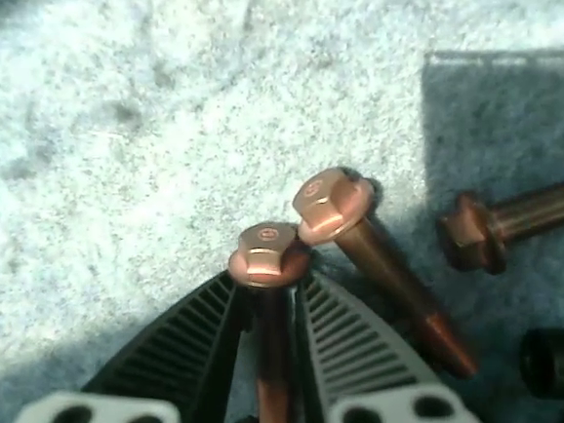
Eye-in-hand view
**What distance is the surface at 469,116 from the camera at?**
Close to 10.4 centimeters.

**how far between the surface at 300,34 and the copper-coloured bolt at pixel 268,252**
Roughly 5.1 centimeters in a straight line.

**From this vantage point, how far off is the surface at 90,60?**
Close to 10.3 centimeters.

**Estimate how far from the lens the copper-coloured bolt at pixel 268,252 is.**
Close to 10.5 centimeters.

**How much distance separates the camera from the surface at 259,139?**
That's 10.9 centimeters.

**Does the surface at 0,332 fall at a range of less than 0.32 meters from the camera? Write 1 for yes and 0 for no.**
1

